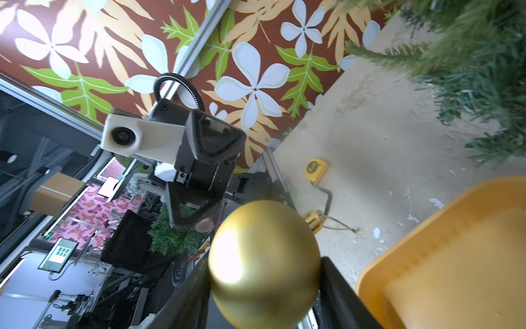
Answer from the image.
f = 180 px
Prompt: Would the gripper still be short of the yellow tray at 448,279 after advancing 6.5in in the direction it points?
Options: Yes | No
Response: No

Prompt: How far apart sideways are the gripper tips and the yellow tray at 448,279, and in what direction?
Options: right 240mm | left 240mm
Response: right 240mm

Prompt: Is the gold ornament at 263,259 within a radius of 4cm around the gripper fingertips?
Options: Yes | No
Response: Yes

